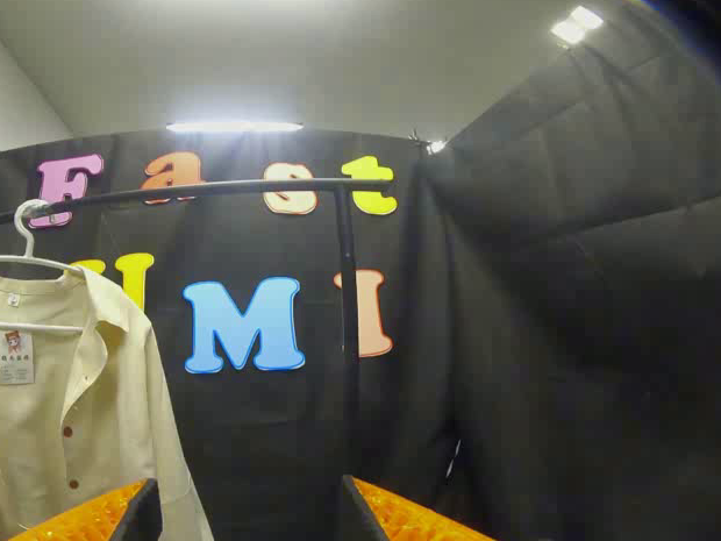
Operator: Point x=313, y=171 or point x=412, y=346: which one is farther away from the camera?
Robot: Point x=313, y=171.
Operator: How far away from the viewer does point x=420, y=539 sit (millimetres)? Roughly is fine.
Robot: 84 millimetres.
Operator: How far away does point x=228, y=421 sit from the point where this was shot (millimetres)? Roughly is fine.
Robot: 866 millimetres.
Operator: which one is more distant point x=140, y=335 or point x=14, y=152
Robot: Point x=14, y=152.
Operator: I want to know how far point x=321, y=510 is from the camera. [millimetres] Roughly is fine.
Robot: 877 millimetres.
